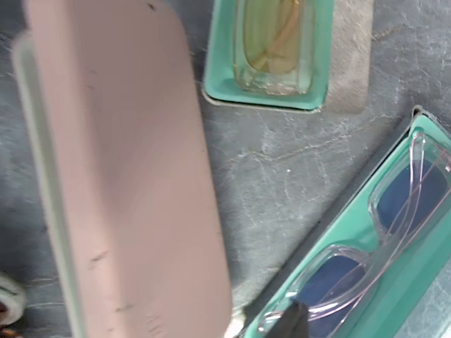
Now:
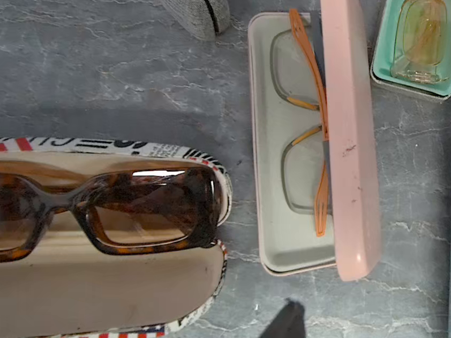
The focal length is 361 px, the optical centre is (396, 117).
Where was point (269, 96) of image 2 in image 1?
hidden
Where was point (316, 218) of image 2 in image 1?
hidden
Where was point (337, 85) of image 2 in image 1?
[71, 165]
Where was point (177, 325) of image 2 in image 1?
out of view
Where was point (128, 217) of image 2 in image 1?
out of view
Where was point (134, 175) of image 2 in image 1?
out of view
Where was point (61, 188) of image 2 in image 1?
out of view
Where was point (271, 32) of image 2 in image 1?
hidden
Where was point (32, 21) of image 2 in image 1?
out of view
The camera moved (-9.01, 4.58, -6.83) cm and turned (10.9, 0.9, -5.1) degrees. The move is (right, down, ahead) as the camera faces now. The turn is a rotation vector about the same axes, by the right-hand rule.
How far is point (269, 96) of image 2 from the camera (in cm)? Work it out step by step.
Match in image 1: hidden, so can't triangulate
Depth by eye ≈ 25.8 cm
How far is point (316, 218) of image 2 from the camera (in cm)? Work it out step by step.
Match in image 1: hidden, so can't triangulate
Depth by eye ≈ 24.7 cm
